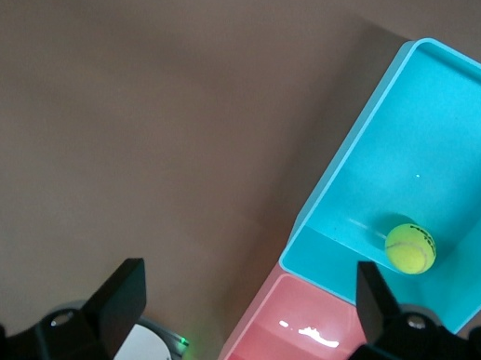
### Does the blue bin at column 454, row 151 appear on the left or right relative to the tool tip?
right

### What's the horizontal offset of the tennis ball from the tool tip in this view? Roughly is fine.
right: 0.19 m

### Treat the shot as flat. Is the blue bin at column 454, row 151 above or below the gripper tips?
above

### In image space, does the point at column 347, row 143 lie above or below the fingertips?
above

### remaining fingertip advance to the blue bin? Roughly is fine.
0.30 m

